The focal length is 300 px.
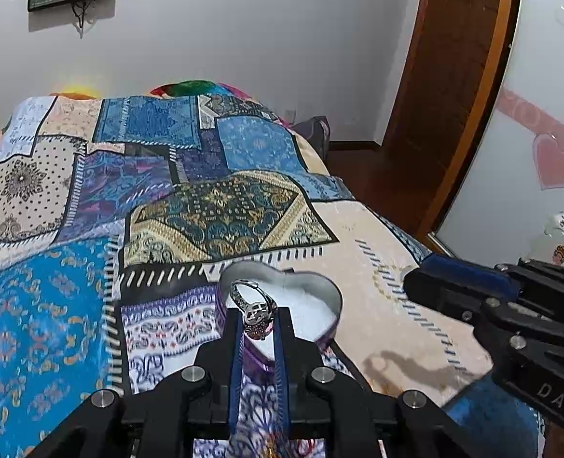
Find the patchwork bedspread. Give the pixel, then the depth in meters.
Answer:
(32, 317), 0.189 meters

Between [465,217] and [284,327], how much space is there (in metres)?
1.293

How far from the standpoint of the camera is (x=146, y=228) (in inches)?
11.10

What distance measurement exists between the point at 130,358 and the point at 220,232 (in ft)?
0.537

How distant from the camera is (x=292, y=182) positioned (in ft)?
1.374

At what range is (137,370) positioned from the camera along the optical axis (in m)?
0.181

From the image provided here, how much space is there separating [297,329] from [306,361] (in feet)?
0.419

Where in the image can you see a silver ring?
[254, 305]

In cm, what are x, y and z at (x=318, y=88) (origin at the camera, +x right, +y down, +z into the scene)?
(24.0, -88.7, 172.7)

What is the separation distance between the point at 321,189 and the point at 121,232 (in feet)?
0.899

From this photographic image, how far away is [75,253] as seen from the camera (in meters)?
0.263

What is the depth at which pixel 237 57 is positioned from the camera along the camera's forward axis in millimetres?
1356

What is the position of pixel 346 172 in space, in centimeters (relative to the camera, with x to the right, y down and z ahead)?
(43.3, -38.1, 194.1)

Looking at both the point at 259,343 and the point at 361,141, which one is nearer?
the point at 259,343

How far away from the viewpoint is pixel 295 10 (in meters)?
1.301

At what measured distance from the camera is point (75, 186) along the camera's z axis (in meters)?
0.444

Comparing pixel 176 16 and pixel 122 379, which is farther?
pixel 176 16

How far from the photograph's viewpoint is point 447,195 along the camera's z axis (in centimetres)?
114.4

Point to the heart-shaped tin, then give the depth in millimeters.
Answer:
(330, 299), 236 millimeters

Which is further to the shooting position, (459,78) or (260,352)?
(459,78)
